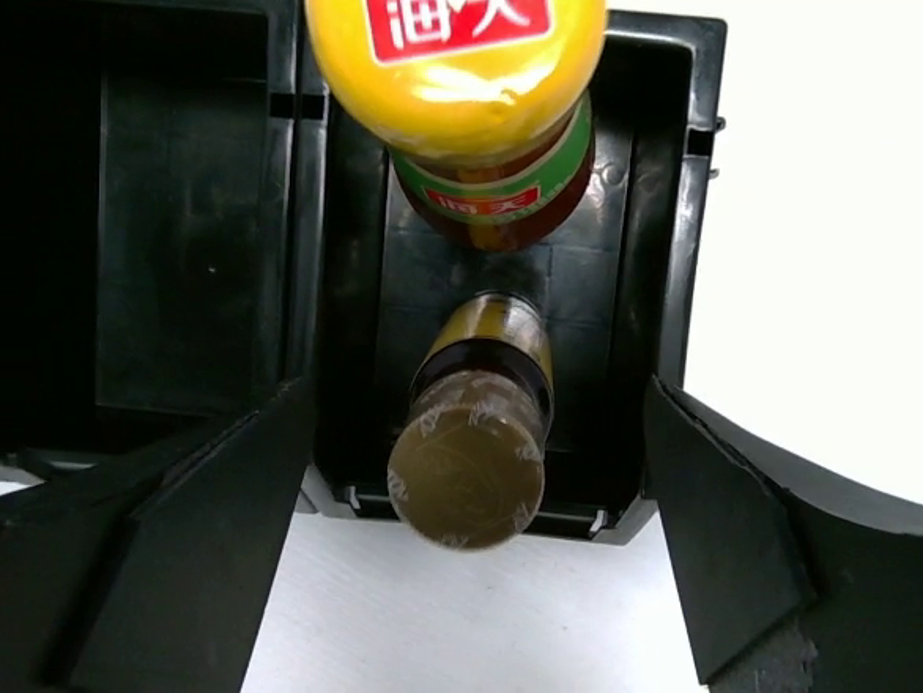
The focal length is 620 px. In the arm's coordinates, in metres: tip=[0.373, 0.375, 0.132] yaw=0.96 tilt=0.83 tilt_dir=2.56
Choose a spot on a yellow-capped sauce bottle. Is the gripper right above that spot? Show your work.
Yellow-capped sauce bottle: pixel (457, 43)
Going straight down, the gripper lands at: (478, 393)
Error right in the image ≈ 0.004 m
Error up in the image ≈ 0.050 m
Image right, in the arm's axes = (cos(yaw), sin(yaw)) = (cos(0.96), sin(0.96)) = (0.574, 0.819)
Image up, in the arm's axes = (-sin(yaw), cos(yaw)) = (-0.819, 0.574)
Move = error right · image right + error up · image up = 0.004 · (0.574, 0.819) + 0.050 · (-0.819, 0.574) = (-0.039, 0.032) m
New position = tip + move = (0.373, 0.375) + (-0.039, 0.032) = (0.334, 0.407) m
Length of the move = √((-0.039)² + 0.032²) = 0.050 m
Lined up (within 0.02 m)? 0.050 ≥ 0.02, so no
